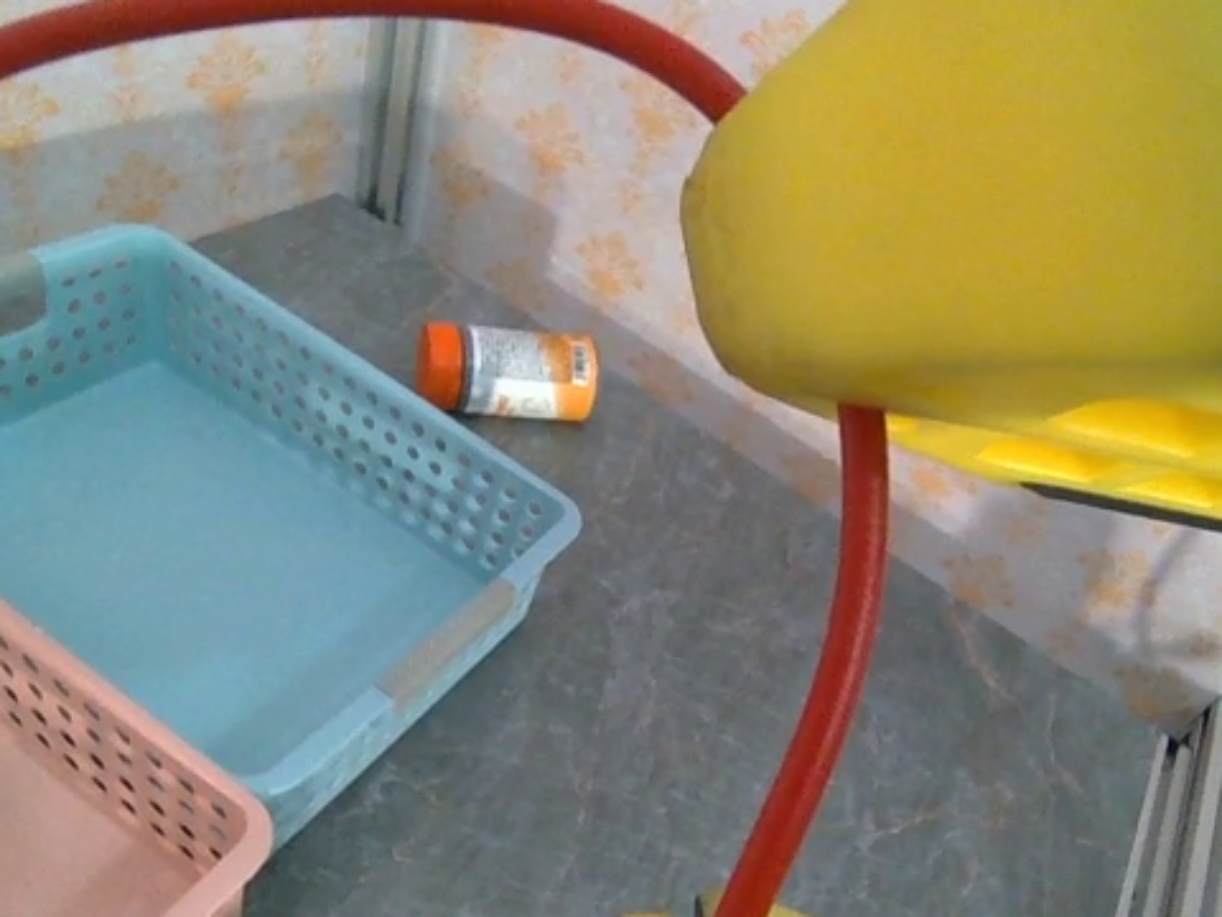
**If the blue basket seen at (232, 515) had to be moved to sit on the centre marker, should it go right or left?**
right

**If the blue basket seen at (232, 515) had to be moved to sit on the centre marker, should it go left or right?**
right

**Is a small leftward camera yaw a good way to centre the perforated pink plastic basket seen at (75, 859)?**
yes

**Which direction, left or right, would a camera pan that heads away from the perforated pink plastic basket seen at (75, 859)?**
right

